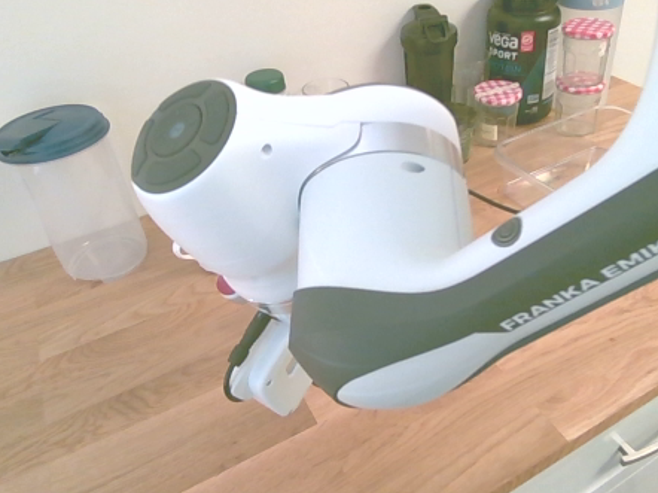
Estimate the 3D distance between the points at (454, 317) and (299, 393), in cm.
26.4
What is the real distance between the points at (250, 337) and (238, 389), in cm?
4.0
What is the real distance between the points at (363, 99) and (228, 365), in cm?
21.0
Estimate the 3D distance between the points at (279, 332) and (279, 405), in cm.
6.1
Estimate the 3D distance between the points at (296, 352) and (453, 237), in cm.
9.3
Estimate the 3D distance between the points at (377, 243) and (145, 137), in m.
0.135
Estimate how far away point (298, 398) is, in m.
0.466
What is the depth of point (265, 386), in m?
0.419
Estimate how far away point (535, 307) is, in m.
0.234
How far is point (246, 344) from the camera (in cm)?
40.9
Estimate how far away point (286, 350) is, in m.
0.425
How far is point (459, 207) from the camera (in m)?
0.296
